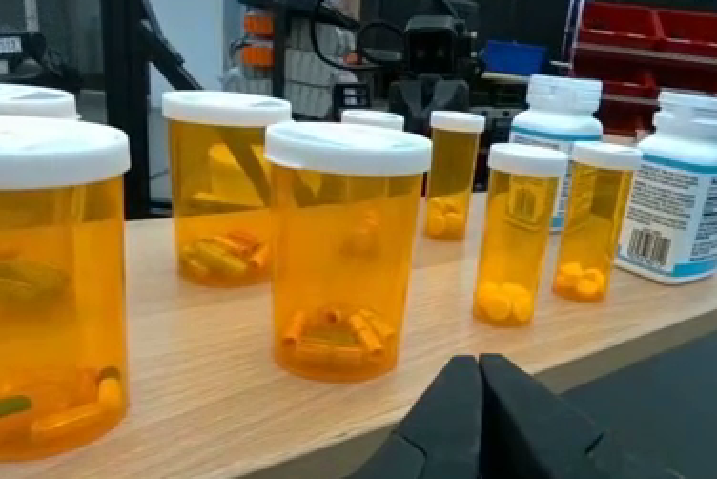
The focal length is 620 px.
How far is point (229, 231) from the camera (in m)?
0.225
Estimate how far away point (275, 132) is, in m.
0.159
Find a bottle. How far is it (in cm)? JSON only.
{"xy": [693, 157], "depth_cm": 26.4}
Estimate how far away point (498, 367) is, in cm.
9.8
